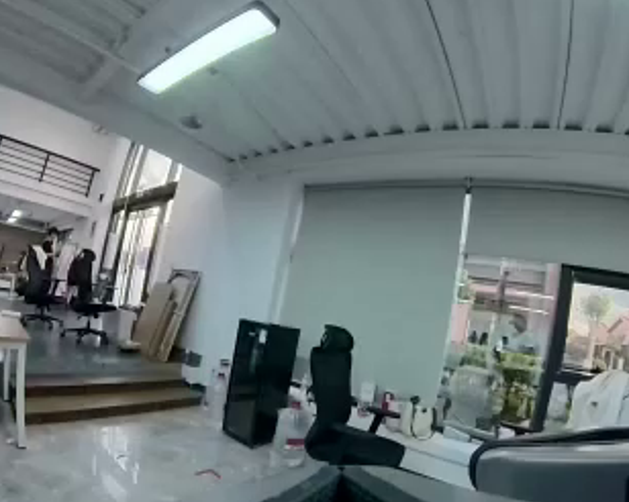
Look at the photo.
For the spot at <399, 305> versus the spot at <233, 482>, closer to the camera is the spot at <233, 482>.
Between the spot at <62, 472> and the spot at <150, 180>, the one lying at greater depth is the spot at <150, 180>.
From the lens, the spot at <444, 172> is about 9 ft away.
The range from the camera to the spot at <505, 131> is 7 ft.
